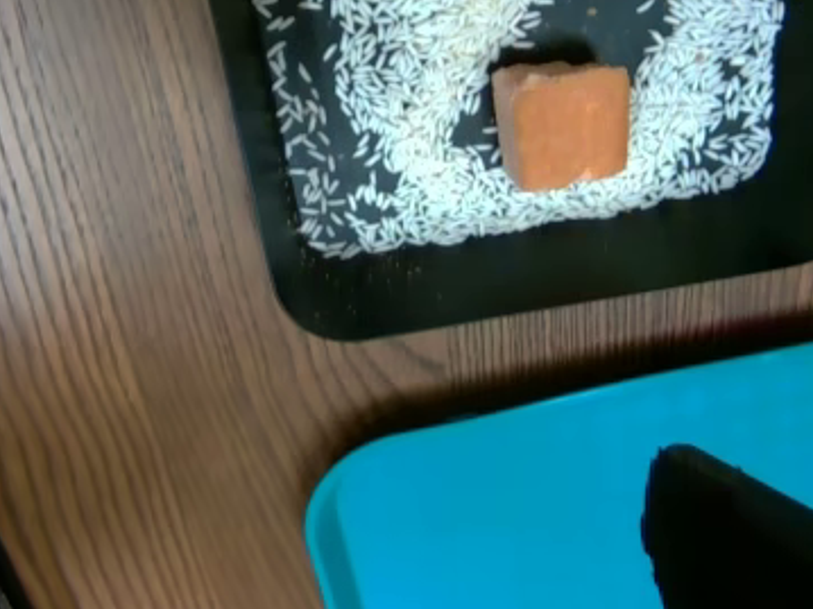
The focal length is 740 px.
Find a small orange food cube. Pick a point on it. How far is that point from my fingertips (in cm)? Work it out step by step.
Where the fingertips would meet: pixel (292, 473), depth ~ 9.5 cm
Small orange food cube: pixel (560, 105), depth ~ 22.2 cm
Ahead = object depth - fingertip depth = 22.2 - 9.5 = 12.7 cm
Right of the fingertips ~ 8.0 cm
Down from the fingertips ~ -6.6 cm
Straight-line distance = sqrt(ahead**2 + right**2 + down**2) = sqrt(12.7**2 + 8.0**2 + (-6.6)**2) = 16.4 cm
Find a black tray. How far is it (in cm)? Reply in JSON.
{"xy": [757, 229], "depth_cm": 26.2}
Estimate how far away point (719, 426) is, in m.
0.306
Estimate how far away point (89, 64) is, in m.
0.237
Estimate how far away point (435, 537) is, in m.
0.326
